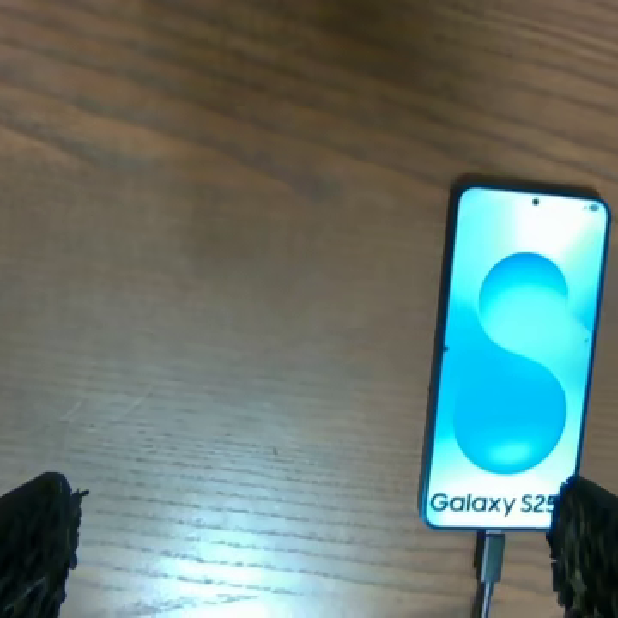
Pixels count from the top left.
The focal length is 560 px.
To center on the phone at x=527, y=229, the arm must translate right.
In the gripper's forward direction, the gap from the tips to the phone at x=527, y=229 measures seven inches.
